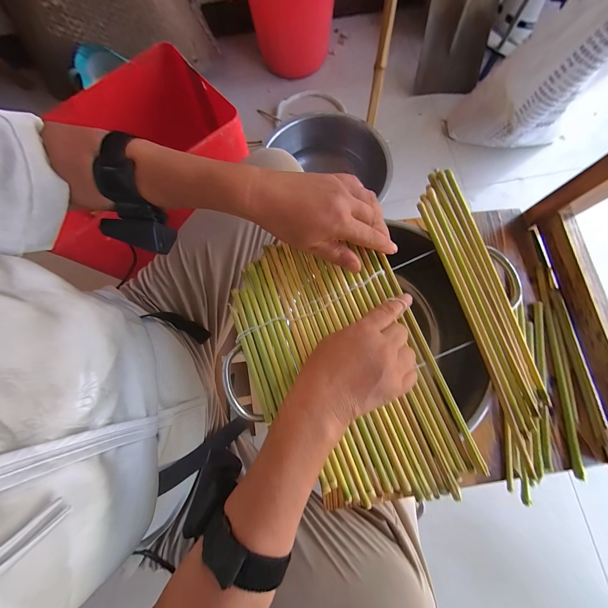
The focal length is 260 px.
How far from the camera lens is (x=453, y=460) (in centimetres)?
25.7

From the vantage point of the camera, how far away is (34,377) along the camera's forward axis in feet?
0.583

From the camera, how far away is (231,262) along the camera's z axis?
393 millimetres

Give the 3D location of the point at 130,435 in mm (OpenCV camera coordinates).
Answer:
(-147, 112, 224)

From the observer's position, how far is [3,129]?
0.197 metres

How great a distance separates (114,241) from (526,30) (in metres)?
1.474

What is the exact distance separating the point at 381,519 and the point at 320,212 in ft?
1.235

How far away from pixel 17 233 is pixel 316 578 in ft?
1.378

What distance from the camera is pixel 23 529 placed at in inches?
5.72

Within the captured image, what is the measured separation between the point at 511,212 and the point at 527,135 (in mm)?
680

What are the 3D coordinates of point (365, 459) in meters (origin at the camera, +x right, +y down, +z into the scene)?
(0.061, 0.157, 0.265)

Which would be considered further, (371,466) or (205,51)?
(205,51)

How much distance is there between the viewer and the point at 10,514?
14.5cm

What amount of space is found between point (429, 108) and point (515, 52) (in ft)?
0.826

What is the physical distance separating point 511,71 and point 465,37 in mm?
324

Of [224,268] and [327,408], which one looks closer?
[327,408]

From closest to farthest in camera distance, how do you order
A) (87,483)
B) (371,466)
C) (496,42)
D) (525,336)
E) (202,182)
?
(87,483) < (202,182) < (371,466) < (525,336) < (496,42)

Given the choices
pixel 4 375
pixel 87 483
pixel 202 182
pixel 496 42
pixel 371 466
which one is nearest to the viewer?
pixel 4 375

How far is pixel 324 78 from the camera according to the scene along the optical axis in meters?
1.026

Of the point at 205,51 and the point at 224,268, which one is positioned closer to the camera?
the point at 224,268

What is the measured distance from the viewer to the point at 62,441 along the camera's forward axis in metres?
0.173

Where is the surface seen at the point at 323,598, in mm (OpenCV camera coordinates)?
(19, 286, 256)

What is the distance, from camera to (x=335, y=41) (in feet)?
3.464
